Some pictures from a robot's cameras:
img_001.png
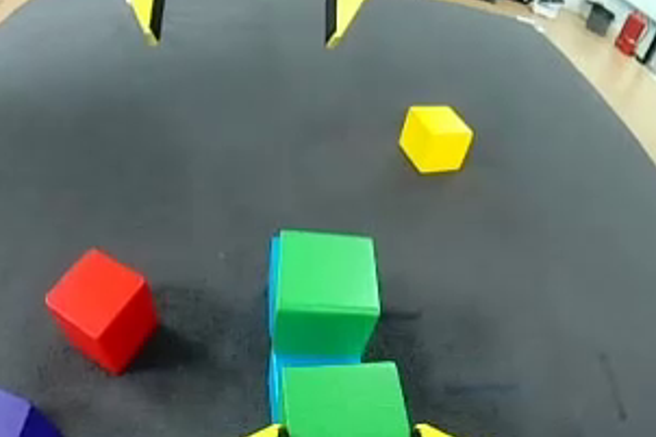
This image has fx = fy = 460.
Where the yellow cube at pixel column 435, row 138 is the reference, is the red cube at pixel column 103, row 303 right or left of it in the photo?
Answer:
left
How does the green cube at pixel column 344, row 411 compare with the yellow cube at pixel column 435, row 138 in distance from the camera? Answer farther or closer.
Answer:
closer
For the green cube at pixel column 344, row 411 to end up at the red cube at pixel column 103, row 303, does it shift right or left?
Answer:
left
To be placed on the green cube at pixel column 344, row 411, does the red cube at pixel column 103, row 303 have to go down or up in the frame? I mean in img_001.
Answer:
down
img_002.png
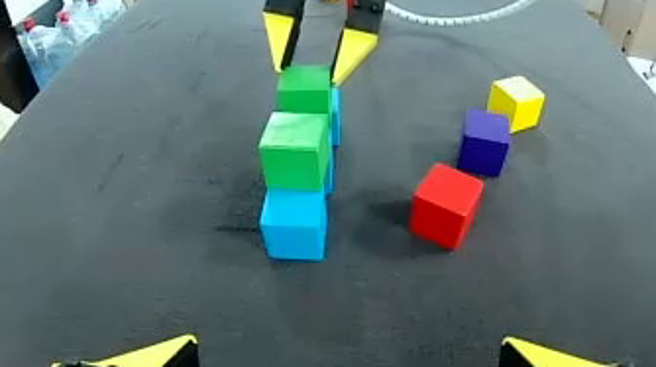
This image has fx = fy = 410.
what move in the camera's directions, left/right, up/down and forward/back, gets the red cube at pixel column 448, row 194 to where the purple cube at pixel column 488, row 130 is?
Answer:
1.4 in to the right, 1.6 in up, 1.4 in forward
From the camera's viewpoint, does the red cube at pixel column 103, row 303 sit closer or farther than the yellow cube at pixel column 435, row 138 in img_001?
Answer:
closer
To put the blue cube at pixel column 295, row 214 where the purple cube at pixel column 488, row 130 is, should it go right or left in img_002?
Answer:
right
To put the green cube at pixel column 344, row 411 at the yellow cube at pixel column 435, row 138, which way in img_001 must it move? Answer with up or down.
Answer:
up
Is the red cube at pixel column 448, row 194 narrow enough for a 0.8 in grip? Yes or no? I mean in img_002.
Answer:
no
